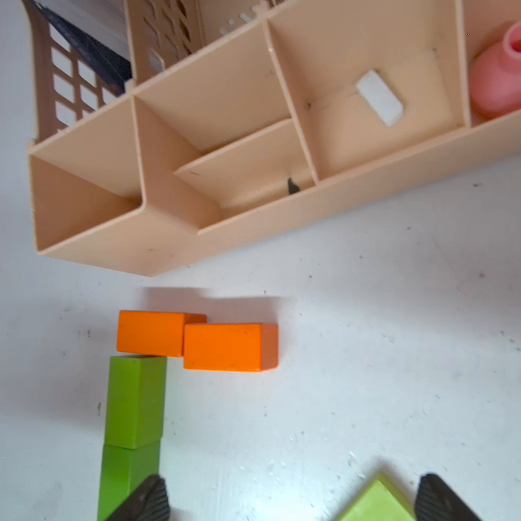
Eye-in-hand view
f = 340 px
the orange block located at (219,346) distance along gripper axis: 13 cm
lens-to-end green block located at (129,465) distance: 24 cm
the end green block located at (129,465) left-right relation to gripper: Left
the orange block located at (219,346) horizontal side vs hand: Left
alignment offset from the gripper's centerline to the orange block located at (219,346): 5 cm to the left, 4 cm down
